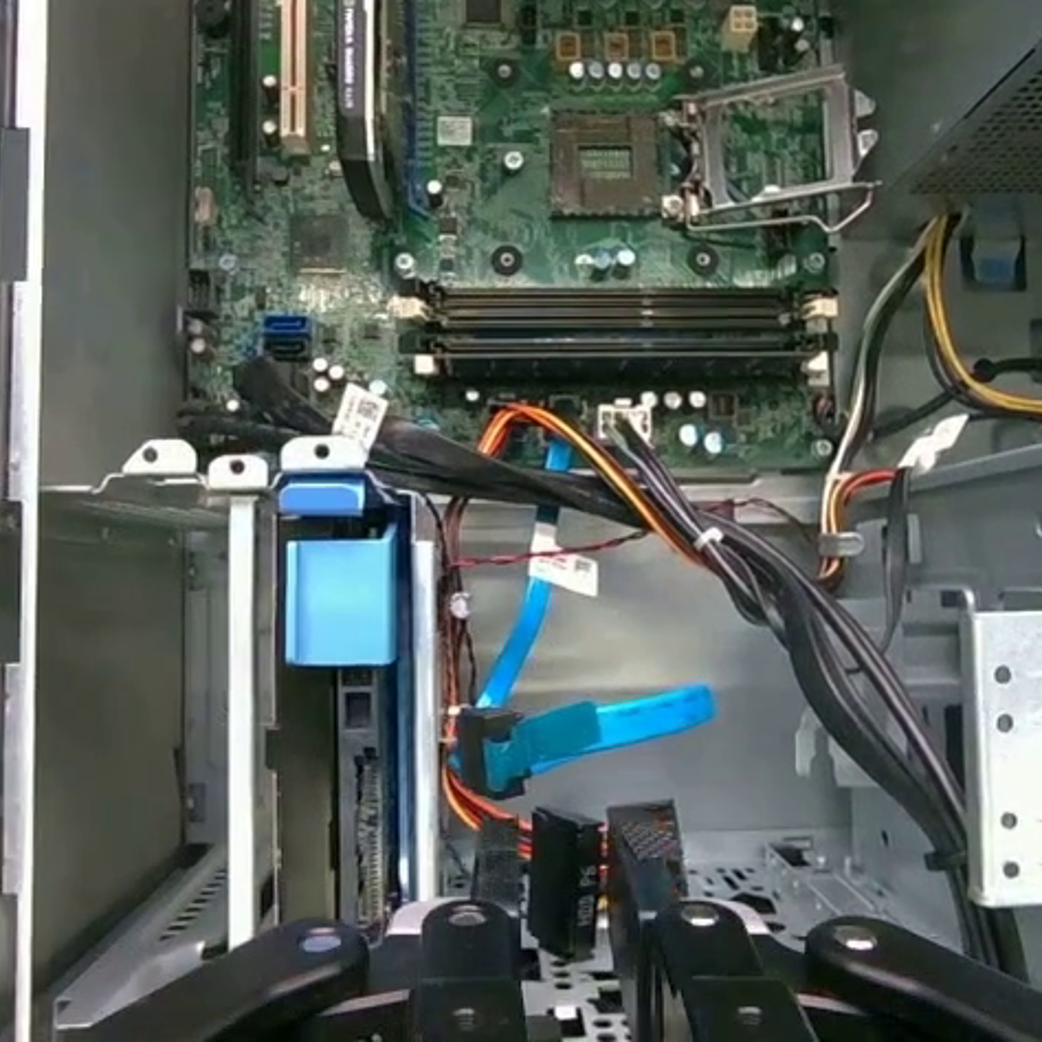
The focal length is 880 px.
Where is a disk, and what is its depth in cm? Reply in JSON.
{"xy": [344, 603], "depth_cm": 18.4}
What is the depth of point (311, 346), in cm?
32.8
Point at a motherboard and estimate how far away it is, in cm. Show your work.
Location: (559, 207)
Opposite edges: (192, 233), (832, 233)
Size in pixels = 832 − 192 = 640 px
Real size ≈ 24.4 cm
Distance = focal length × real size / size in pixels = 880 × 24.4 / 640 = 33.5 cm
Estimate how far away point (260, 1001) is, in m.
0.09
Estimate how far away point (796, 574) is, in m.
0.27
